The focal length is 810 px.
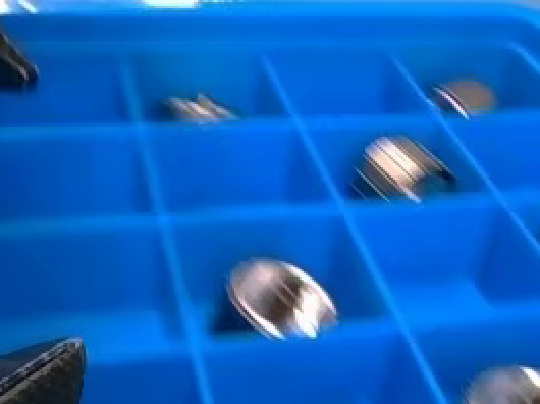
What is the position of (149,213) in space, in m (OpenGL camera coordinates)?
(-0.036, -0.004, -0.244)

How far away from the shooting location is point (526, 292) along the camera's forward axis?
23.7 centimetres

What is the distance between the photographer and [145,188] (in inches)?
9.91

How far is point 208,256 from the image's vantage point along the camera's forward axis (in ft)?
0.763

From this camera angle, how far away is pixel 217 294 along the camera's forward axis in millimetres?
236

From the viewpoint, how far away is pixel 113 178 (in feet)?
0.862

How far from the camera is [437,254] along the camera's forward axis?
0.256 m

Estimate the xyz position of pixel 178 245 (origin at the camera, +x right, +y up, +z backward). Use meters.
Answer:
(-0.026, -0.013, -0.229)

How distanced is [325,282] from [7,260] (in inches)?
3.62

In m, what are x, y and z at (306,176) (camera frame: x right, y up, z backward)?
(0.012, 0.008, -0.269)

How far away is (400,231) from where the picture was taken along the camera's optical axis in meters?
0.249

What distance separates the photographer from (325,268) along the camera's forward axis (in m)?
0.242

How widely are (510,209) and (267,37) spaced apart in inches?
4.49

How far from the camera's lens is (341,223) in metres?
0.239

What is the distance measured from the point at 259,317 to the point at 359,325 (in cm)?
2.8
